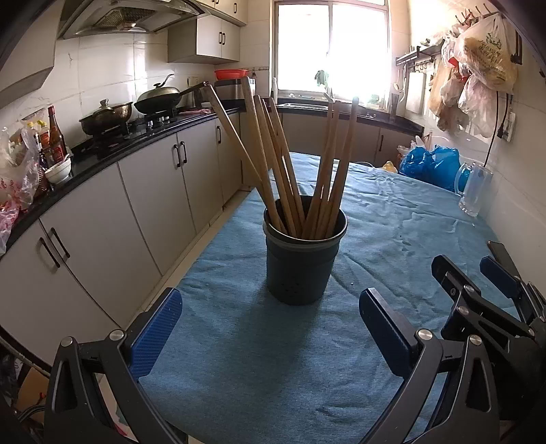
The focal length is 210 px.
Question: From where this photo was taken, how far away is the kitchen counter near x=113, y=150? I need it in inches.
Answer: 25.0 in

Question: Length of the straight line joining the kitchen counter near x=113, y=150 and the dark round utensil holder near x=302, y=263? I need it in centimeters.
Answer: 88.3 cm

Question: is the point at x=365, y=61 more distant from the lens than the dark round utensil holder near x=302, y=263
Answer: yes

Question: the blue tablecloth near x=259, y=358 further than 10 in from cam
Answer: no

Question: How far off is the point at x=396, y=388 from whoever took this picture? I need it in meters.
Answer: 0.137 m

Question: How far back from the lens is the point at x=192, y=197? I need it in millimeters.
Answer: 1208 mm

